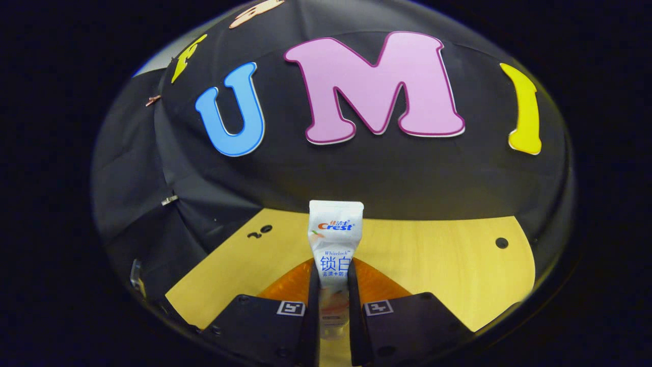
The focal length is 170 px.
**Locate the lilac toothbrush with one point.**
Can't see any lilac toothbrush.

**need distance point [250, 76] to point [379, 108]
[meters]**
0.342

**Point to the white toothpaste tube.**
[335, 239]

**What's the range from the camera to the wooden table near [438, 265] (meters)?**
0.308

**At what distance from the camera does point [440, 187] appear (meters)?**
0.367

